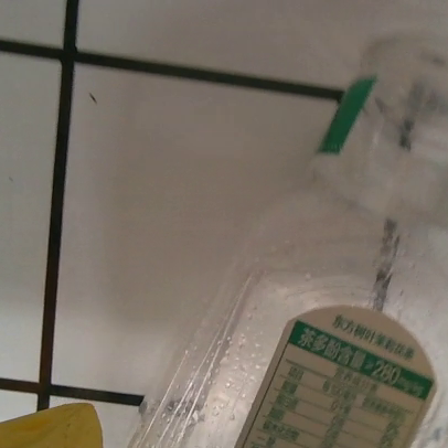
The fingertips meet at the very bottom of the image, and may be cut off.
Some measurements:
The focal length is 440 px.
Q1. In the image from the wrist camera, what shift lines the gripper up on the bottle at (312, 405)?
A1. Move 0.3 centimeters to the right and 1.8 centimeters up to align with the bottle.

